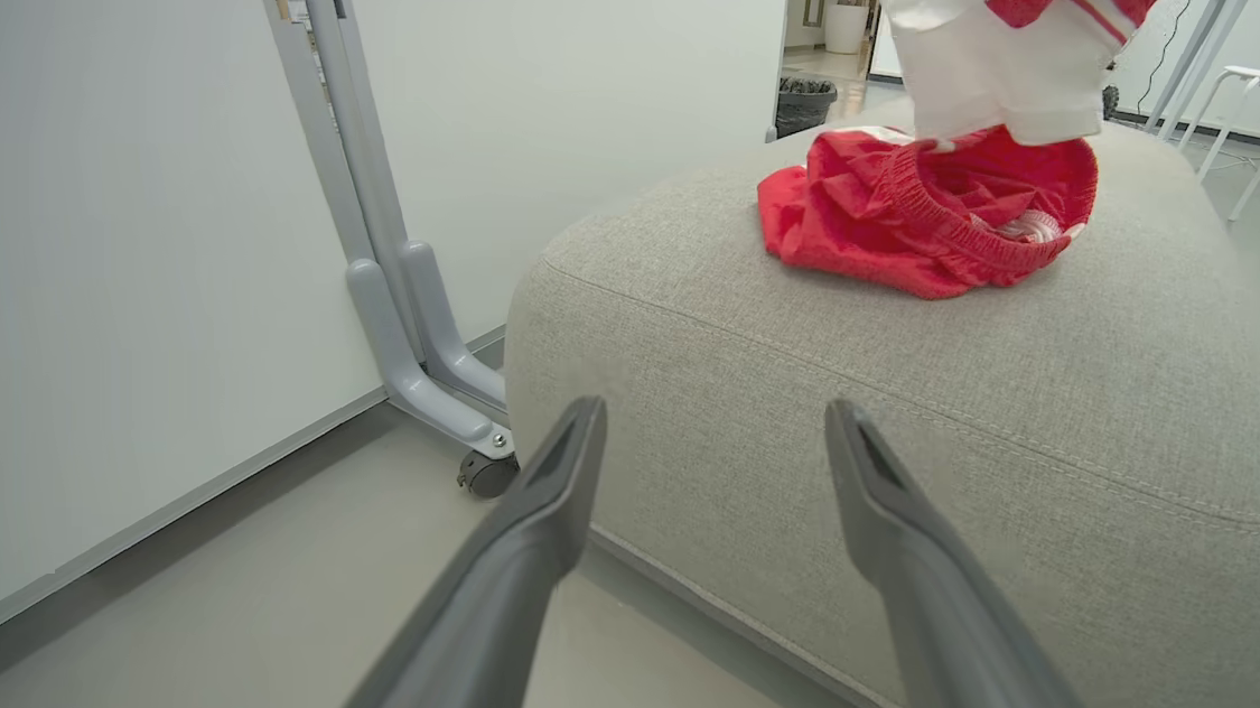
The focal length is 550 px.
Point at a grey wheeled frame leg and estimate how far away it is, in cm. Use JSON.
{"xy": [382, 329], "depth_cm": 62.8}
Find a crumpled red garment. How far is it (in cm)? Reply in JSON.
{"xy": [913, 213], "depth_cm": 30.5}
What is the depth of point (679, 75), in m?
0.945
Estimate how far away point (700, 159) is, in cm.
109.8
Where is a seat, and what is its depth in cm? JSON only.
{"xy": [991, 426], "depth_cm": 27.6}
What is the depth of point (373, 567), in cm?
55.0
